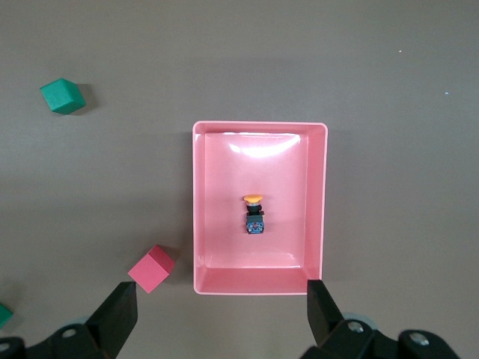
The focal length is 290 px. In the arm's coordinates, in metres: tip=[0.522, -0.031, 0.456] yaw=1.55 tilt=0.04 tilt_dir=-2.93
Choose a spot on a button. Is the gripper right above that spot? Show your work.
Button: at (254, 214)
Where the gripper would land: (236, 191)
Error right in the picture ≈ 0.036 m
Error up in the picture ≈ -0.045 m
Picture right, in the arm's axes = (cos(yaw), sin(yaw)) = (cos(1.55), sin(1.55)) = (0.021, 1.000)
Picture up, in the arm's axes = (-sin(yaw), cos(yaw)) = (-1.000, 0.021)
Move = error right · picture right + error up · picture up = 0.036 · (0.021, 1.000) + (-0.045) · (-1.000, 0.021) = (0.046, 0.035) m
New position = tip + move = (0.522, -0.031) + (0.046, 0.035) = (0.568, 0.004) m
Distance to move = √(0.046² + 0.035²) = 0.058 m
Lined up (within 0.02 m)? 0.058 ≥ 0.02, so no
